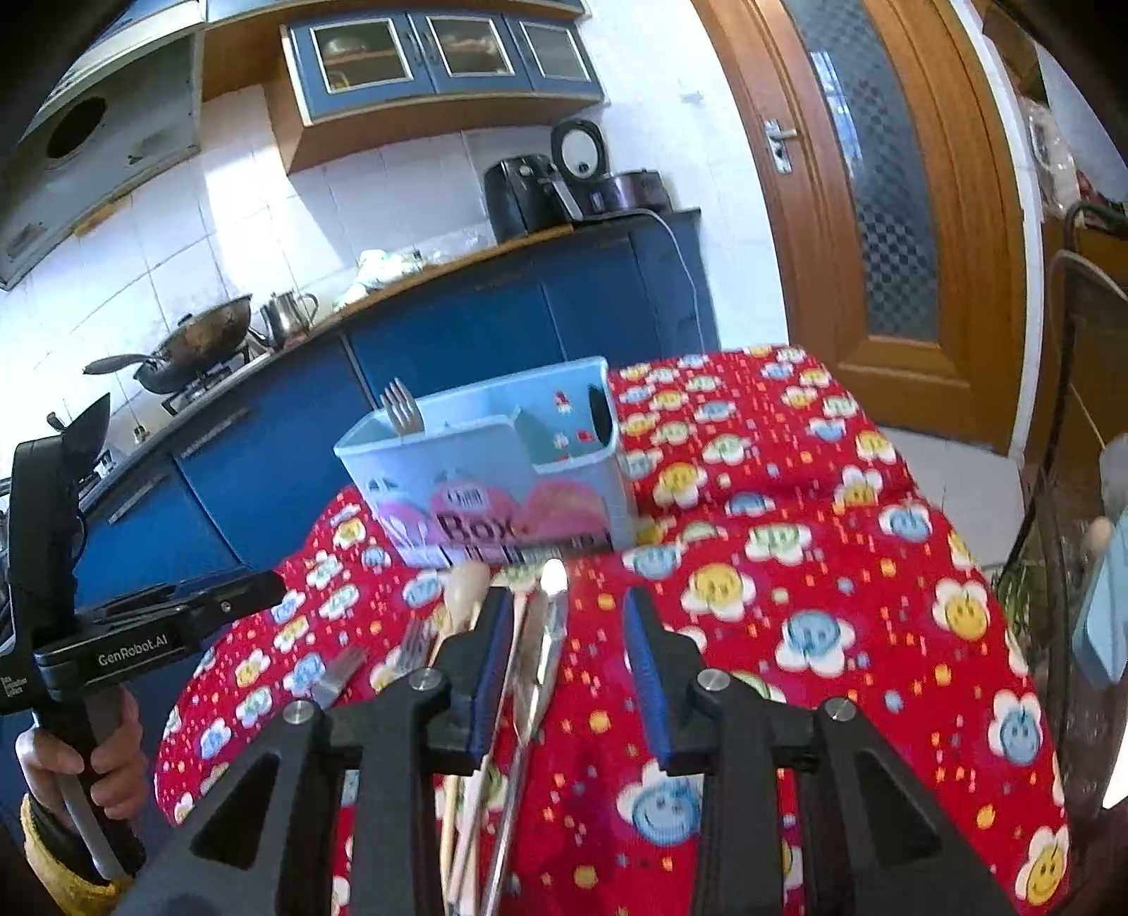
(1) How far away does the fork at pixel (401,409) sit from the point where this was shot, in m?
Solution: 0.245 meters
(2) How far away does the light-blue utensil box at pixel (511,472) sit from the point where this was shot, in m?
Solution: 0.246 meters
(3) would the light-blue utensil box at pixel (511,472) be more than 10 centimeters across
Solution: yes
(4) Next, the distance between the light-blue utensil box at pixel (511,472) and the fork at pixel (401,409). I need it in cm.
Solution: 7.8 centimeters
